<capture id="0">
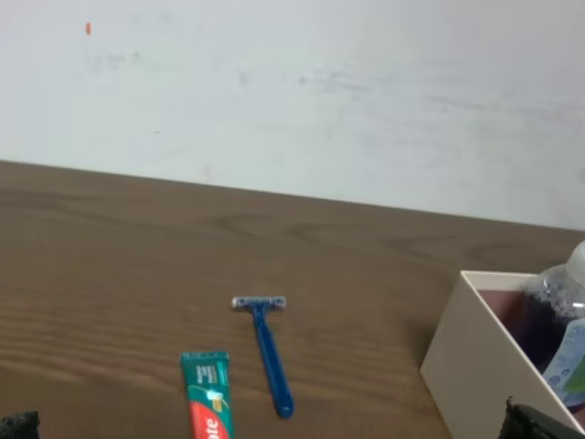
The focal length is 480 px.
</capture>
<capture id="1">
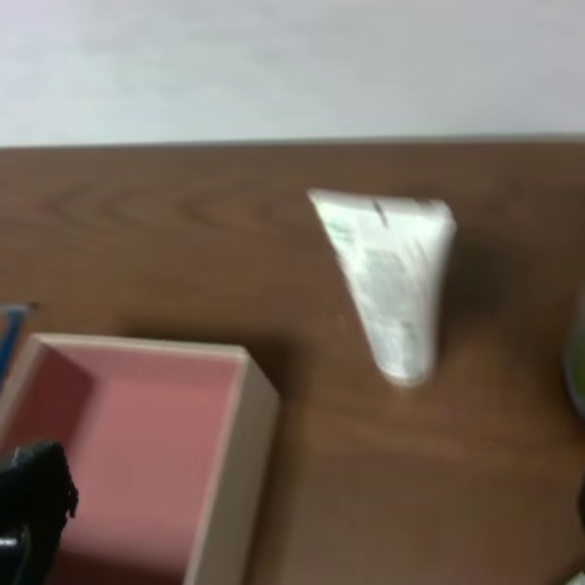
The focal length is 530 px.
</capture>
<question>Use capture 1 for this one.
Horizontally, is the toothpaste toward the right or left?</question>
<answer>right</answer>
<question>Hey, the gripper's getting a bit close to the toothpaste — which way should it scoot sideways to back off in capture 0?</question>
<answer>right</answer>
